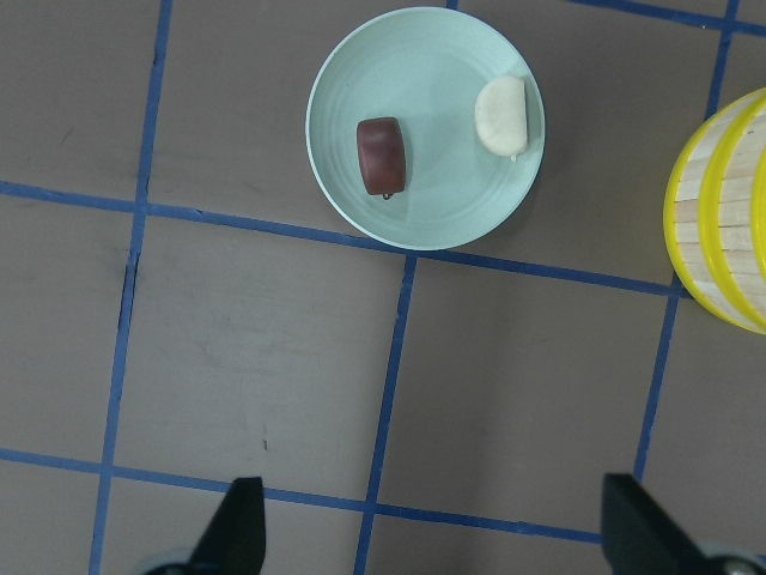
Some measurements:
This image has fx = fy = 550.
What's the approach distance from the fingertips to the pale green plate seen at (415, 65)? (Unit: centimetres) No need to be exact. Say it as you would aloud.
Thirty-four centimetres

